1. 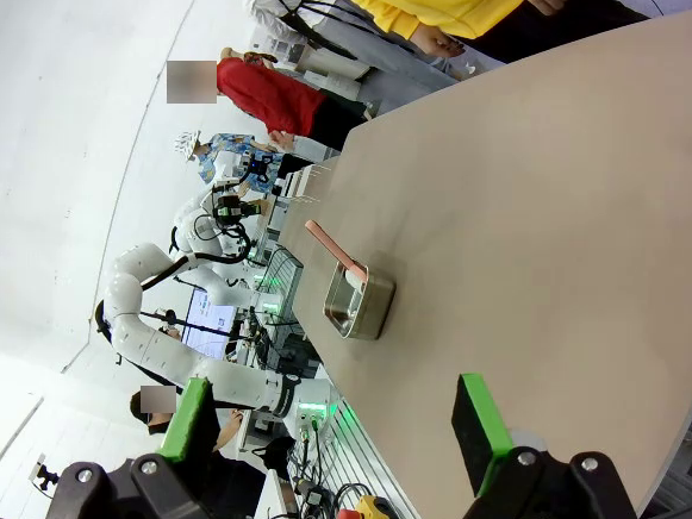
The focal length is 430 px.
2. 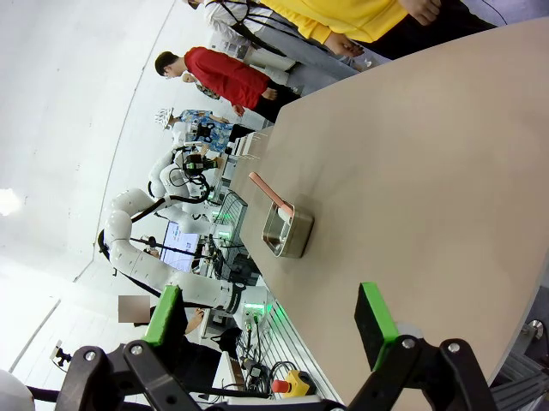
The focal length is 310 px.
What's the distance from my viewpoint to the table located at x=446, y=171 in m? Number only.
0.37
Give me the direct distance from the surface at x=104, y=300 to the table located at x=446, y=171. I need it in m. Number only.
4.50
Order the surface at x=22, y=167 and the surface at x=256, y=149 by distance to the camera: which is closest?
surface at x=256, y=149
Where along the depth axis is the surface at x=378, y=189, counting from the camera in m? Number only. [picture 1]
0.92
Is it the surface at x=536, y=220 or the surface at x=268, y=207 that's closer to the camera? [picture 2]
surface at x=536, y=220
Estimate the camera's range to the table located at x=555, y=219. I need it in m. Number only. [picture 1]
0.40
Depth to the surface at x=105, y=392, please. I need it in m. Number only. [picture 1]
3.82
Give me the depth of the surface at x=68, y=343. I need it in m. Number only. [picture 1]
4.20
